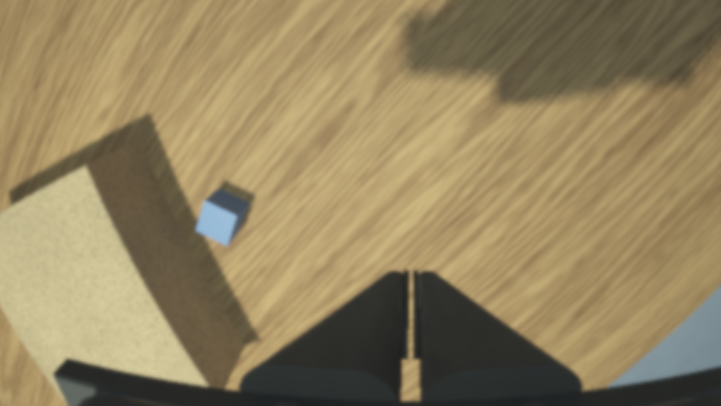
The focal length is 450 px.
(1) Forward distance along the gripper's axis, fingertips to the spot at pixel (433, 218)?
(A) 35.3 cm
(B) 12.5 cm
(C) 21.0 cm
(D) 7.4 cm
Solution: (B) 12.5 cm
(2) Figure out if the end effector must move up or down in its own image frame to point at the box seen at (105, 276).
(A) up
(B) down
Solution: (B) down
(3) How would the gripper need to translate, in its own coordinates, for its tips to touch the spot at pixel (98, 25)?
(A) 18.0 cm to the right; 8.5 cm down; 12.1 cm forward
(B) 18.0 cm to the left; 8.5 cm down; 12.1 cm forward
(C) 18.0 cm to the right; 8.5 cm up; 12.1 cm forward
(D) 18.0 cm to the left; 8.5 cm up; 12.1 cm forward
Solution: (D) 18.0 cm to the left; 8.5 cm up; 12.1 cm forward
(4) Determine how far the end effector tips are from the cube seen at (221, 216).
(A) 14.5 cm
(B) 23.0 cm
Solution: (A) 14.5 cm
